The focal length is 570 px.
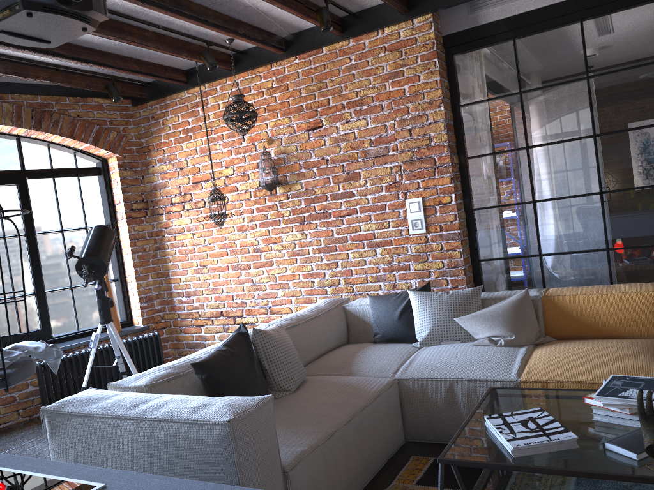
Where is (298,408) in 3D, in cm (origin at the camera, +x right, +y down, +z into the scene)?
(-13, 76, 267)

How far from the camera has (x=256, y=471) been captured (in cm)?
193

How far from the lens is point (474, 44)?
3.97 metres

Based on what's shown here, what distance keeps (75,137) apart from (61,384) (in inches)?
82.6

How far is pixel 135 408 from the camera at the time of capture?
2.18 m

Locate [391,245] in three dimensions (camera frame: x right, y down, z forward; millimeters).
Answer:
(480, -25, 4235)

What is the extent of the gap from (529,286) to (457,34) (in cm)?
186

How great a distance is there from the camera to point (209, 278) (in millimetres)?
5123

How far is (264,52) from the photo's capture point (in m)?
4.52

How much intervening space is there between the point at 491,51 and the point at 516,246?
4.49 ft

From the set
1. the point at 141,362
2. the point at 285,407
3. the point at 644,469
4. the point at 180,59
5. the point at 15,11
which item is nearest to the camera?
the point at 644,469

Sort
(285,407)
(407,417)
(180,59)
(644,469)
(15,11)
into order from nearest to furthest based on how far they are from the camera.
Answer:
(644,469) → (15,11) → (285,407) → (407,417) → (180,59)

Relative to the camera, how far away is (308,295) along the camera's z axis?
4.64 m

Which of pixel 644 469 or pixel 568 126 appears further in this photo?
pixel 568 126

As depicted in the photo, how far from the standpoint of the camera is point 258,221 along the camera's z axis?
15.7ft

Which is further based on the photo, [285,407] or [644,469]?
[285,407]

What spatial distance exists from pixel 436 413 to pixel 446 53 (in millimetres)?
2541

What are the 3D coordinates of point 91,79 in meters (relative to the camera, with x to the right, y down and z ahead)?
(-1.95, -1.40, 4.69)

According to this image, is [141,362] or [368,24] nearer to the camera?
[368,24]

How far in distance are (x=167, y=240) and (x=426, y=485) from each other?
11.7ft

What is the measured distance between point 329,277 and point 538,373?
6.75 ft

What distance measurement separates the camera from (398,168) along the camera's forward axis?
163 inches

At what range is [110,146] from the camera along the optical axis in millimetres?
5139
